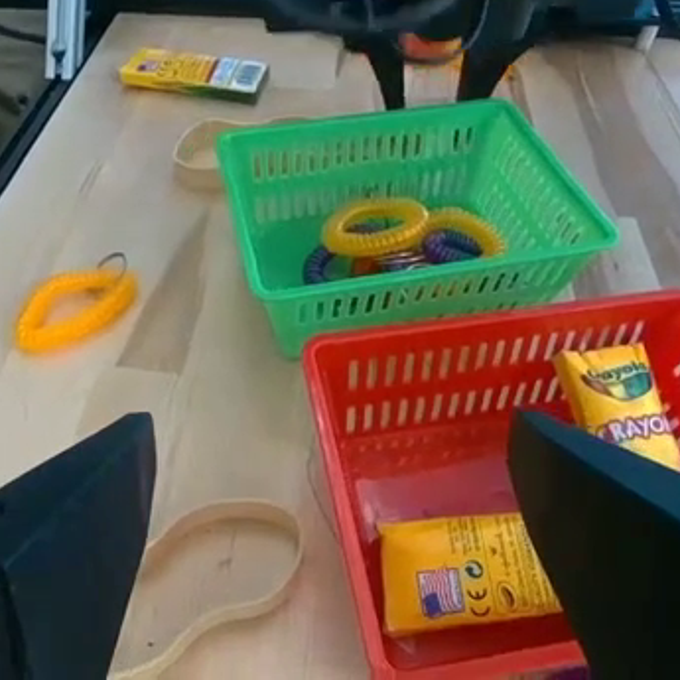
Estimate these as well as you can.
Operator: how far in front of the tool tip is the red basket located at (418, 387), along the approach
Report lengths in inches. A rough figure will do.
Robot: 5 inches more.
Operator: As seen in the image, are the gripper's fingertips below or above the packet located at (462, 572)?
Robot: The gripper's fingertips appear above the packet located at (462, 572) in the image.
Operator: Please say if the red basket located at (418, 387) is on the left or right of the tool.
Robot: Right, I think.
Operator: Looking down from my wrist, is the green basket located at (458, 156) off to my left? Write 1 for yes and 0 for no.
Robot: 0
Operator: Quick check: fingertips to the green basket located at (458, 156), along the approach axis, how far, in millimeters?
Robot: I'd say 252 millimeters.
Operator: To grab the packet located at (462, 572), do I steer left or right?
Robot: The answer is right.
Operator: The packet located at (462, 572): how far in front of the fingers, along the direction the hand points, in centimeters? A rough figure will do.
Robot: It's 7 centimeters.
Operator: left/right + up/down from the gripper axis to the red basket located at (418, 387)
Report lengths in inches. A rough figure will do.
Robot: It's 2 inches right and 2 inches down.
